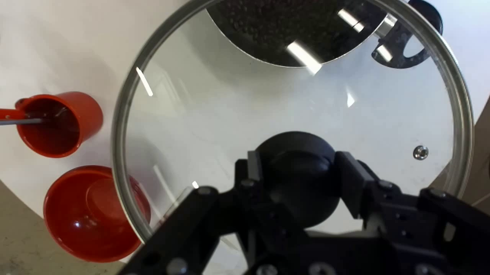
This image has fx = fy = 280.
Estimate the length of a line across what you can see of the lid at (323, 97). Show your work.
Physical size ~ 24.3 cm
Opposite edges: (113, 129), (462, 77)
Size in pixels = sqrt((462 - 113)**2 + (129 - 77)**2) = 353 px
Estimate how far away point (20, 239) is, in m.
1.38
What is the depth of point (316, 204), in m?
0.16
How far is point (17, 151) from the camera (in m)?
0.48
